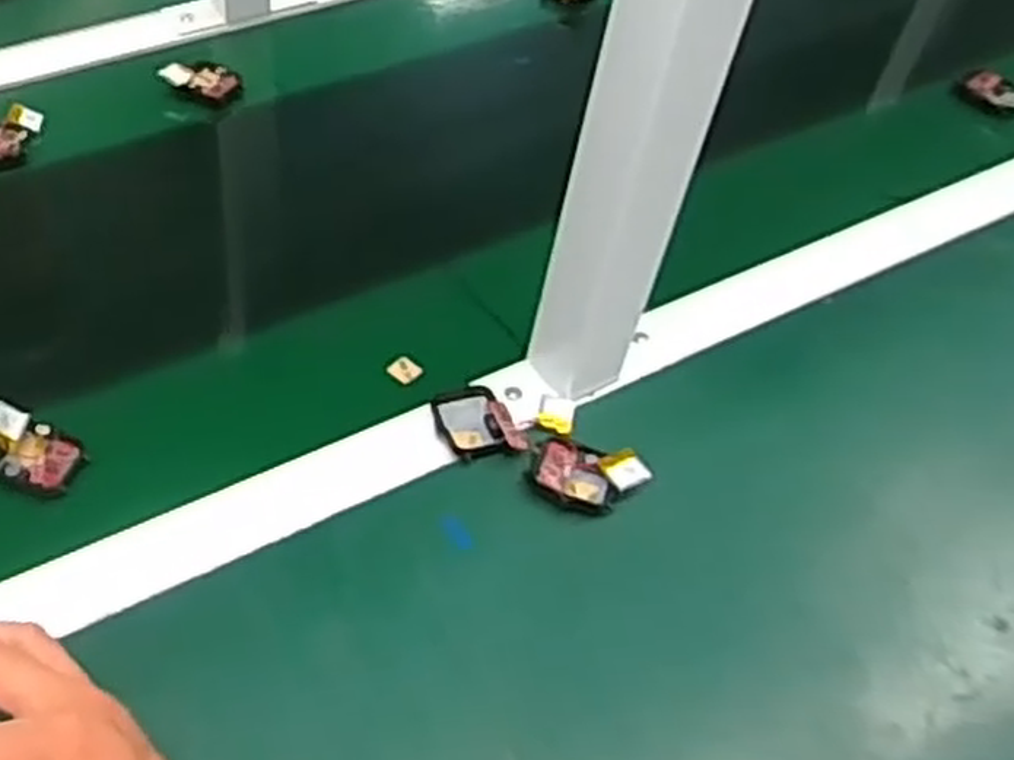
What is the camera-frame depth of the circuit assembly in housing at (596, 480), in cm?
57.2
